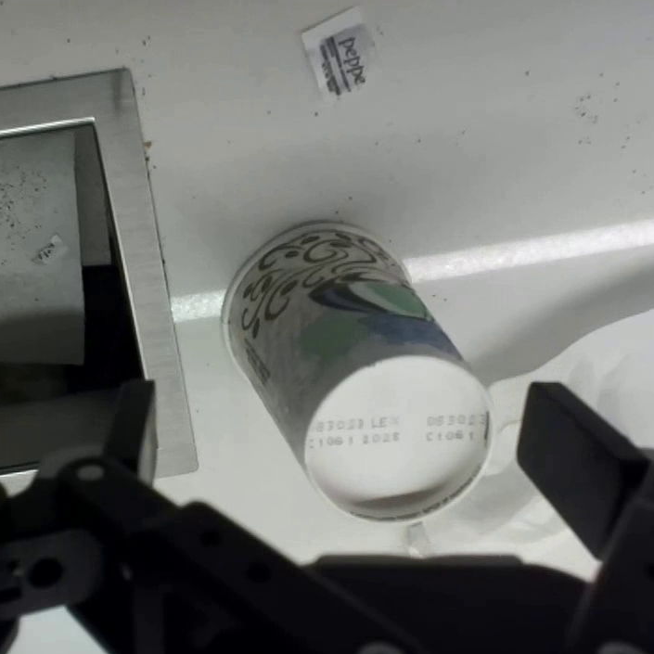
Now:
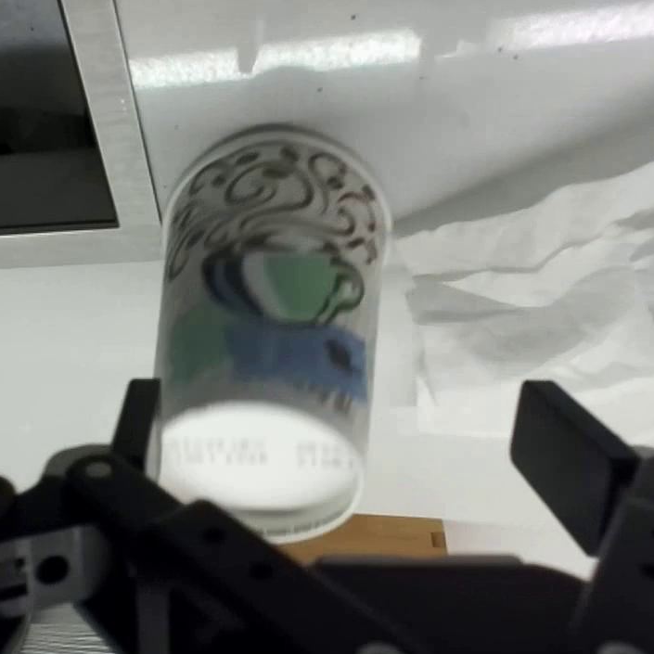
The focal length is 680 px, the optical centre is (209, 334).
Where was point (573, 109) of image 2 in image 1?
[488, 330]
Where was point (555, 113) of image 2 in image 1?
[476, 333]
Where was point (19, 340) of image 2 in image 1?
hidden
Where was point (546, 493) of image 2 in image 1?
on the gripper
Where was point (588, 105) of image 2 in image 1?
[497, 326]
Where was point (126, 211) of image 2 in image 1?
[165, 433]
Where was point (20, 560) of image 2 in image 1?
on the gripper
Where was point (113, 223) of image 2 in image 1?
hidden
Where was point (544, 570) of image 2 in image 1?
on the gripper
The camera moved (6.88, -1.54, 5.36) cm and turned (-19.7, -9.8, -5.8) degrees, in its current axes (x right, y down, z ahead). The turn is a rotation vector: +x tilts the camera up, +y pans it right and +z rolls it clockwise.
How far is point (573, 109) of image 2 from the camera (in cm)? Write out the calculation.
In image 1: (488, 330)
Lens distortion: small
With the camera's turn undone = (488, 330) rotated by (19.7, 9.8, 5.8) degrees = (671, 114)
Parallax in x = 671 - 573 = 98 px
Pixels from centre = 671 - 209 = 462 px
Depth = (focal length · move right - pixels from centre · move ahead) / parallax = (680 · 6.88 - 462 · 5.36) / 98 = (4678.4 - 2476.32) / 98 = 2202.08 / 98 = 22.5 cm
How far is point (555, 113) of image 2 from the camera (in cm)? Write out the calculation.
In image 1: (476, 333)
Lens distortion: small
With the camera's turn undone = (476, 333) rotated by (19.7, 9.8, 5.8) degrees = (655, 117)
Parallax in x = 655 - 555 = 100 px
Pixels from centre = 655 - 209 = 446 px
Depth = (focal length · move right - pixels from centre · move ahead) / parallax = (680 · 6.88 - 446 · 5.36) / 100 = (4678.4 - 2390.56) / 100 = 2287.84 / 100 = 22.9 cm
